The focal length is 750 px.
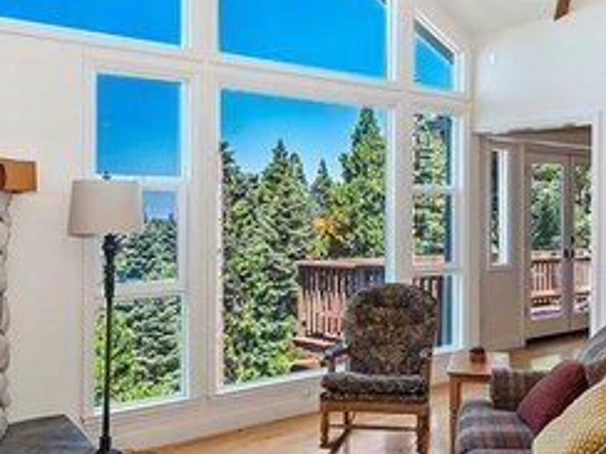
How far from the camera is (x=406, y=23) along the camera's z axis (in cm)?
619

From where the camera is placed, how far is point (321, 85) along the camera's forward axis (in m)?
5.77

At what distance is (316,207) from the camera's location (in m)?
5.88

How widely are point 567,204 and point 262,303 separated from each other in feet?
13.5

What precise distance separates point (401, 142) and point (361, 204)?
63 cm

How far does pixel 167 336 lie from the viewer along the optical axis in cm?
522

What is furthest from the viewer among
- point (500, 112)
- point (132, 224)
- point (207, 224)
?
point (500, 112)

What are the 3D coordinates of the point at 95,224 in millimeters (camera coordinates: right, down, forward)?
(-1108, -22, 4369)

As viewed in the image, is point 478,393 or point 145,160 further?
point 478,393

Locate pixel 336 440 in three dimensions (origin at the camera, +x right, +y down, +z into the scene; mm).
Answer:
(248, 1388, 4977)

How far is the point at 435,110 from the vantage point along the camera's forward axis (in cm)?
647

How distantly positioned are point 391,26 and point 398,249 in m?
1.87

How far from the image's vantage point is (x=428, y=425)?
15.2 feet

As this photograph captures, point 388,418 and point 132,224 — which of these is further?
point 388,418

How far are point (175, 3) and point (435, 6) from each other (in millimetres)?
2380

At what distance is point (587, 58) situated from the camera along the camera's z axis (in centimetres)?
553

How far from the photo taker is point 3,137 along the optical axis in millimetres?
4534

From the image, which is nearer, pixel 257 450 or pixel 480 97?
pixel 257 450

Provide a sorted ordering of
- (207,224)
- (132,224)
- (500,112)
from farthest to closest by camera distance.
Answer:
1. (500,112)
2. (207,224)
3. (132,224)

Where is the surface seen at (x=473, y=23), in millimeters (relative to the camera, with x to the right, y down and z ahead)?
(1532, -1819, 6468)

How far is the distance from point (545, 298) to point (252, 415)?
3.91m

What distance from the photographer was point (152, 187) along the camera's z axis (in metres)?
5.08

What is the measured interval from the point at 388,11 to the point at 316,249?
210 cm
